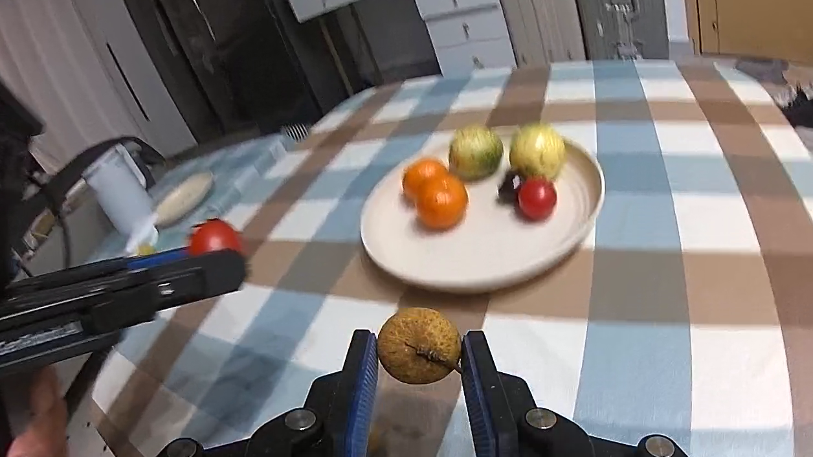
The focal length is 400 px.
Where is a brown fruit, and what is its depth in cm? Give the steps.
Location: (420, 346)
Edges: (419, 307), (419, 385)
Span in the image = 385 - 307 = 78 px
Real span ≈ 2.7 cm
Depth = focal length × real span / span in the image = 400 × 2.7 / 78 = 13.8 cm
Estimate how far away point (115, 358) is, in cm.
35.7
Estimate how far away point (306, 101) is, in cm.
221.9
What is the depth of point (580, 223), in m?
0.286
